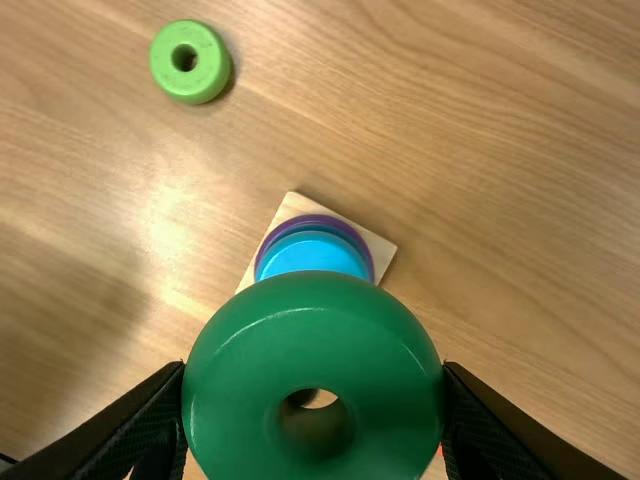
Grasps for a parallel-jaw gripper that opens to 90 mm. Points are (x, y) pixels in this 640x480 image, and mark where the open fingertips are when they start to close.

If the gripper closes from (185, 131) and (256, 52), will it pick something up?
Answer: No

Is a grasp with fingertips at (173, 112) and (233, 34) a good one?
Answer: Yes

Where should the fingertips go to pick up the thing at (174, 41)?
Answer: [[159, 106], [232, 27]]

